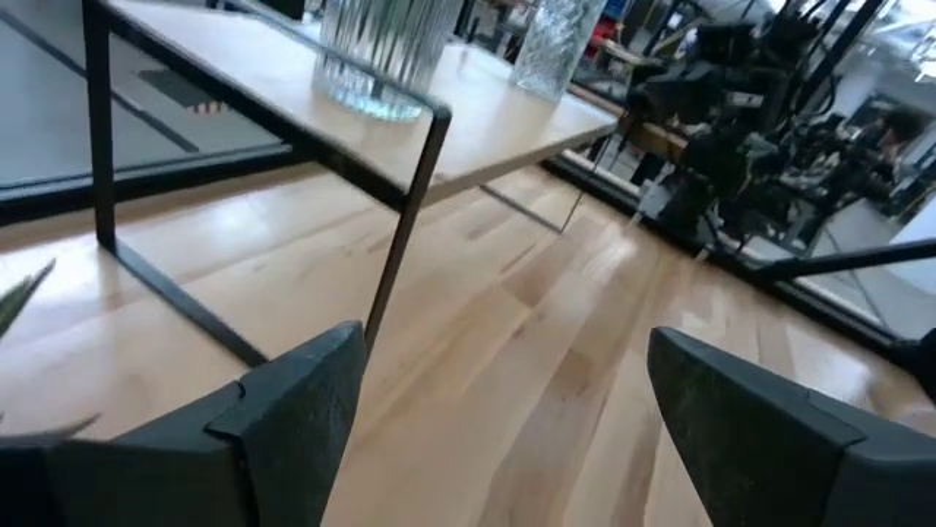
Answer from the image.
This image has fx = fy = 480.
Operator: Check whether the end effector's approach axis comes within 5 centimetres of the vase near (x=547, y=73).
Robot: no
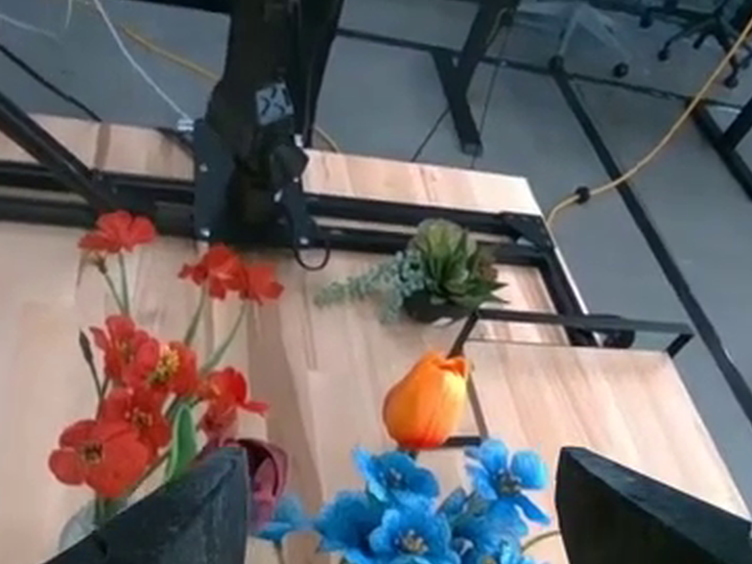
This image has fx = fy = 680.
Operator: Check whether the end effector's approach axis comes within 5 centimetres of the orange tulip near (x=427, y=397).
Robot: no
